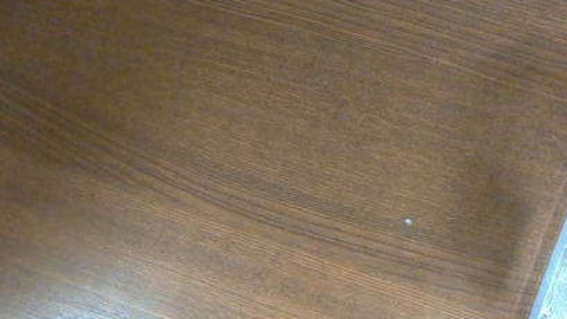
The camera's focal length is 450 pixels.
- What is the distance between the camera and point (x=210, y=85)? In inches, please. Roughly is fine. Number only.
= 16
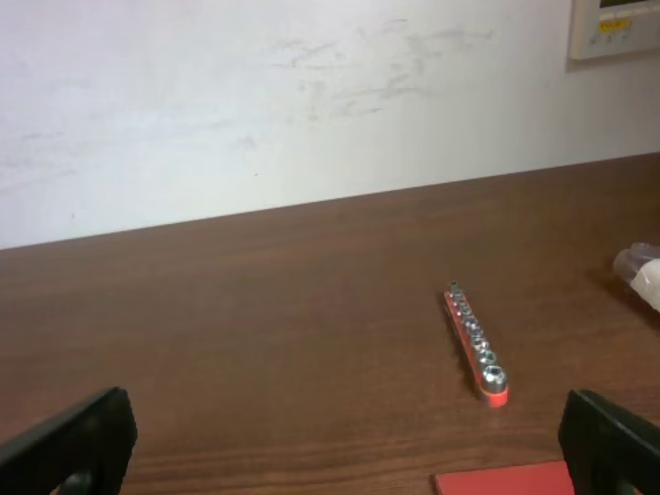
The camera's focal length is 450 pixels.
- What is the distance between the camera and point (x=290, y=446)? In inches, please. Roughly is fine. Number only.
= 11
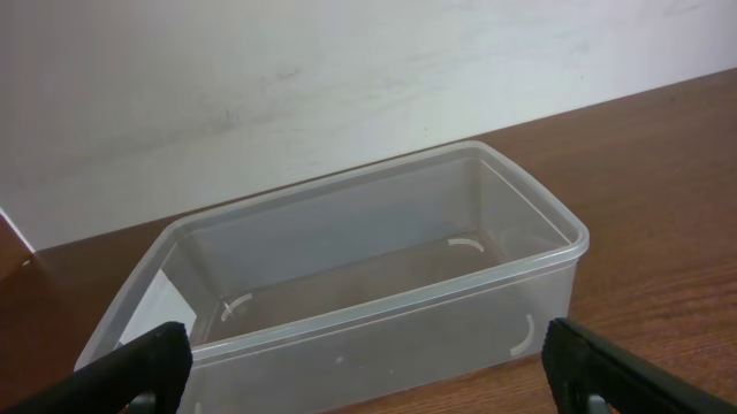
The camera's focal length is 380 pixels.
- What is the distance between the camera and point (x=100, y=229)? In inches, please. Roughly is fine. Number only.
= 25
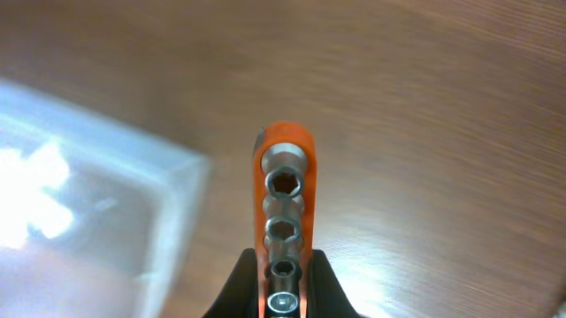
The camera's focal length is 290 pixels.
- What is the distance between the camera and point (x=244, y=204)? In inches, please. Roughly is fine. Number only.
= 11
